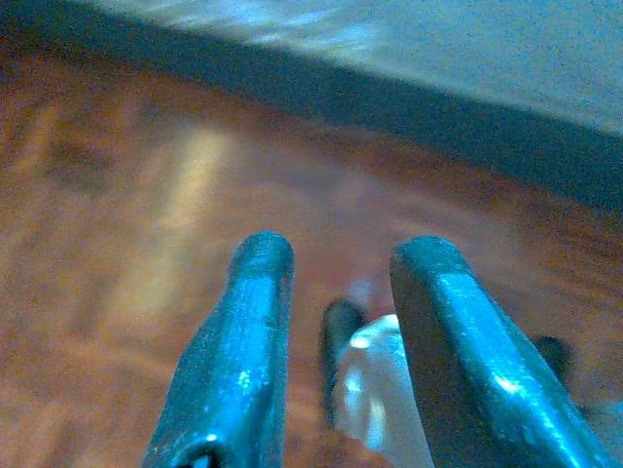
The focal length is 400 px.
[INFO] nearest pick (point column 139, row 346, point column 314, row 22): point column 314, row 22
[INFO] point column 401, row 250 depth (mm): 96
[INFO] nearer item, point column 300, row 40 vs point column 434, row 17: point column 434, row 17
